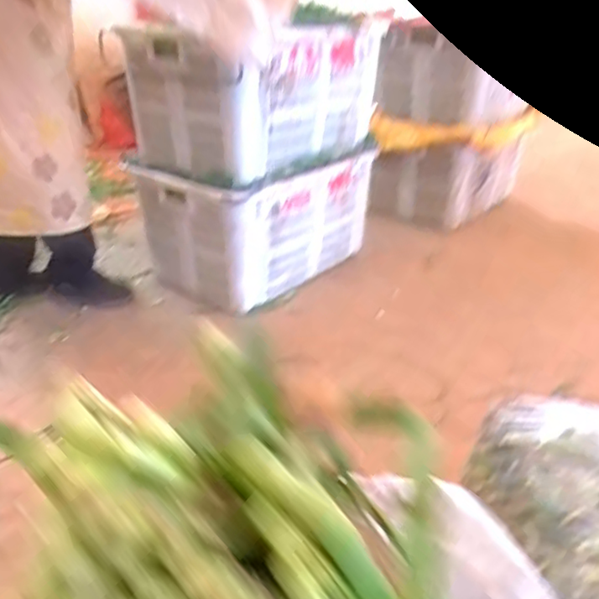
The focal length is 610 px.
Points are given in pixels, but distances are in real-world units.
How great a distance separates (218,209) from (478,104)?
3.132ft

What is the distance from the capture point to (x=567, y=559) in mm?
641

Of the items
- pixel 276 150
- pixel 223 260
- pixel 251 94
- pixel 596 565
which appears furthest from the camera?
pixel 223 260

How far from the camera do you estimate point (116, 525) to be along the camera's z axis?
0.125 m

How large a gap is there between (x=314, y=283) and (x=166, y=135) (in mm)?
563

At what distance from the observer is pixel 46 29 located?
1.322 meters

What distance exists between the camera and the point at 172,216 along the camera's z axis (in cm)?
161.1

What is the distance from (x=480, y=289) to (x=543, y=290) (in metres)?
0.179

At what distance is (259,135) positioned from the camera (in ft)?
4.606

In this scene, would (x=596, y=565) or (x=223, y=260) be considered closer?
(x=596, y=565)

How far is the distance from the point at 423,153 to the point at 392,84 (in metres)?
0.246

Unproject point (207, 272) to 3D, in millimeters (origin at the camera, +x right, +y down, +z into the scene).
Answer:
(-247, -73, 1640)

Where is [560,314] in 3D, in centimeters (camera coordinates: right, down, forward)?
(69.0, 3.9, 161.3)

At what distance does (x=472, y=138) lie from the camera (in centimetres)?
195.0

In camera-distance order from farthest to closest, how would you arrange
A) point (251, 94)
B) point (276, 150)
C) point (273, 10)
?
1. point (276, 150)
2. point (251, 94)
3. point (273, 10)

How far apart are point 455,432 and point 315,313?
50.7cm

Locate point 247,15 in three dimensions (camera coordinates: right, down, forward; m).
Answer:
(-0.102, -0.551, 1.185)

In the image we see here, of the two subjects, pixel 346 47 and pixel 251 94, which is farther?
pixel 346 47

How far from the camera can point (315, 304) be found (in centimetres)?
164.6

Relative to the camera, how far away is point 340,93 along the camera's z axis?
162.8 cm

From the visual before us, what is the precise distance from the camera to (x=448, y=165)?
6.602 ft

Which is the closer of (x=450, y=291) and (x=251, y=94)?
(x=251, y=94)

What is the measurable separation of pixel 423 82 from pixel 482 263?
0.613 meters
